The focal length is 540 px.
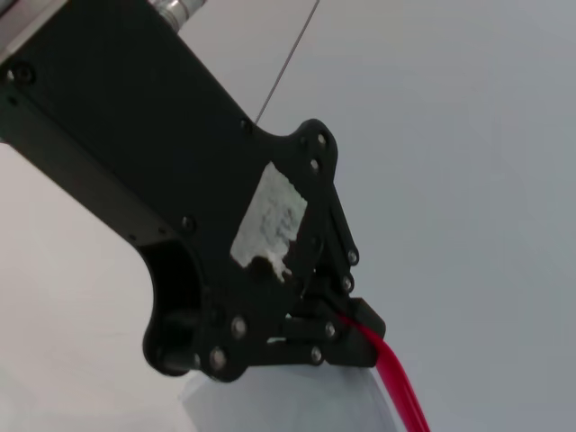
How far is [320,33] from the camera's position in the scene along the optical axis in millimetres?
465

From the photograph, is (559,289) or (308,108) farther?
(308,108)

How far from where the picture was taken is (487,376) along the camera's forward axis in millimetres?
351

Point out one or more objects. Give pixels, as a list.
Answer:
- zipper (396,378)

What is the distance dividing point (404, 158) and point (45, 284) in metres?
0.31

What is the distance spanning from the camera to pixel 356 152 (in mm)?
428

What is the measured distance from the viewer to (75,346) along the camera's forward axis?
42.4 cm

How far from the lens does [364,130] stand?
0.43 m

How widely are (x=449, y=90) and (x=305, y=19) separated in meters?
0.15

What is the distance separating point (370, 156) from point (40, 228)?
0.29m

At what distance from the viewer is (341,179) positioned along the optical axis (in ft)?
1.42

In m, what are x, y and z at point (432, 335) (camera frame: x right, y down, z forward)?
(0.094, 0.081, 0.373)

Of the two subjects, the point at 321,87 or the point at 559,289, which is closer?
the point at 559,289

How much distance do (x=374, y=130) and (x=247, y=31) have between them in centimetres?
17.2

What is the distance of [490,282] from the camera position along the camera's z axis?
1.174ft

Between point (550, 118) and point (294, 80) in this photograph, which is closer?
point (550, 118)

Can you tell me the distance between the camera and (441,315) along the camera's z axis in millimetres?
372

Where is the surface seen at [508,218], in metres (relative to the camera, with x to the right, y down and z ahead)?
(0.140, 0.001, 0.357)
